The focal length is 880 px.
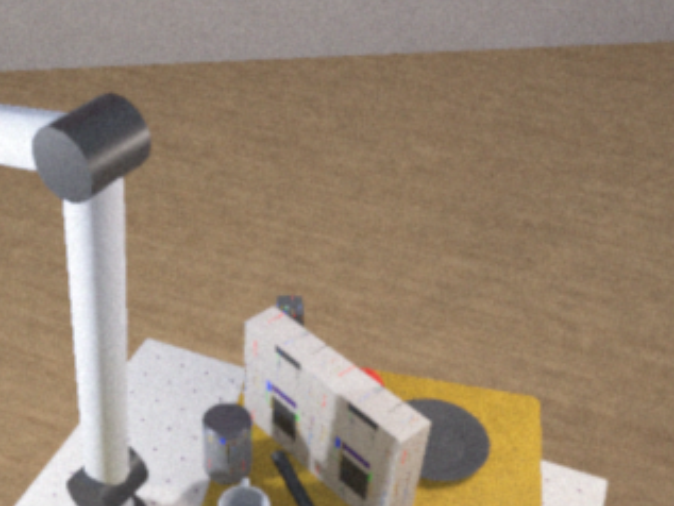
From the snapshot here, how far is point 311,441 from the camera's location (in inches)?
51.08

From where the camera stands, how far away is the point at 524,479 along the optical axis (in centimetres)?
136.2

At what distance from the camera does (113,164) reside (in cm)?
80.2

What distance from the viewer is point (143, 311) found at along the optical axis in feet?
9.439

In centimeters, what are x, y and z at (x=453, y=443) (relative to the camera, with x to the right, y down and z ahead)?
(18.5, 30.2, 140.4)

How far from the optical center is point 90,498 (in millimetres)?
1107

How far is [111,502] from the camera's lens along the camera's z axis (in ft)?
3.617

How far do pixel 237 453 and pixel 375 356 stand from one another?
61.30 inches

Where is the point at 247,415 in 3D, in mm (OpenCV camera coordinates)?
(-130, 238, 1269)

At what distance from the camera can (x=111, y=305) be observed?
91.8 centimetres

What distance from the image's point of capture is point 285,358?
4.138 ft

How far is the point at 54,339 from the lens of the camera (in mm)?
2730

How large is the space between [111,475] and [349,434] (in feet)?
1.093

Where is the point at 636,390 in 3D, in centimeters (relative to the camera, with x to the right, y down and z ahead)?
(89.9, 42.0, 276.5)
